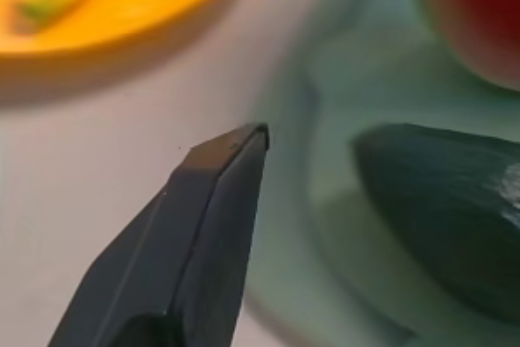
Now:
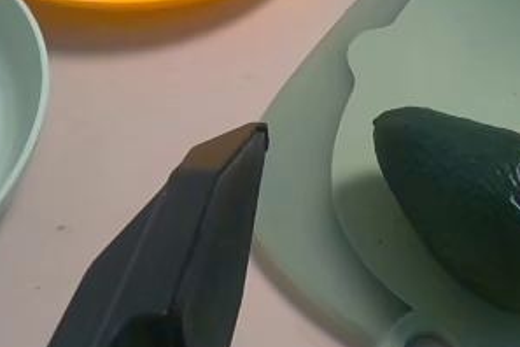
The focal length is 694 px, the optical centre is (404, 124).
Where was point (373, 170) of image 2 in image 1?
[357, 195]
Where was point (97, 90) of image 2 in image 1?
[47, 144]
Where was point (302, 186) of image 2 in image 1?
[281, 219]
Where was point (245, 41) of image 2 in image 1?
[199, 69]
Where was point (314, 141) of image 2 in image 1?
[287, 168]
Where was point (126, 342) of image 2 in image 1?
on the gripper
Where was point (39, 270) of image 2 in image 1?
out of view
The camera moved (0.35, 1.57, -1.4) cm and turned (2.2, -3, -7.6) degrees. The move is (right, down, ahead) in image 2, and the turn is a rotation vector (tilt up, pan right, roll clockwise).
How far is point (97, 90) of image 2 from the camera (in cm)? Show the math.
In image 1: (47, 144)
Lens distortion: small
With the camera's turn undone = (47, 144) rotated by (-2.2, 3, 7.6) degrees = (90, 126)
Disparity in y = 126 - 90 = 36 px
Pixels from centre = 126 - 124 = 2 px
Depth = (focal length * move down - pixels from centre * move ahead) / disparity = (694 * 1.57 - 2 * (-1.4)) / 36 = (1089.58 - (-2.8)) / 36 = 1092.38 / 36 = 30.3 cm
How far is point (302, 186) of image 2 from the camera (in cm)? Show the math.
In image 1: (281, 219)
Lens distortion: small
With the camera's turn undone = (281, 219) rotated by (-2.2, 3, 7.6) degrees = (304, 231)
Disparity in y = 231 - 186 = 45 px
Pixels from centre = 231 - 124 = 107 px
Depth = (focal length * move down - pixels from centre * move ahead) / disparity = (694 * 1.57 - 107 * (-1.4)) / 45 = (1089.58 - (-149.8)) / 45 = 1239.38 / 45 = 27.5 cm
